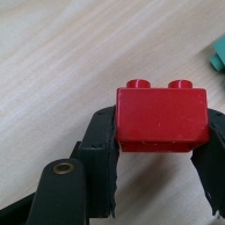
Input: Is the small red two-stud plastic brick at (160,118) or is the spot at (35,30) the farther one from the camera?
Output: The spot at (35,30)
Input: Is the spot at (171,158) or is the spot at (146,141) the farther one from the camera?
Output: The spot at (171,158)
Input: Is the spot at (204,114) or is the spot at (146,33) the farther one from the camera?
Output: The spot at (146,33)
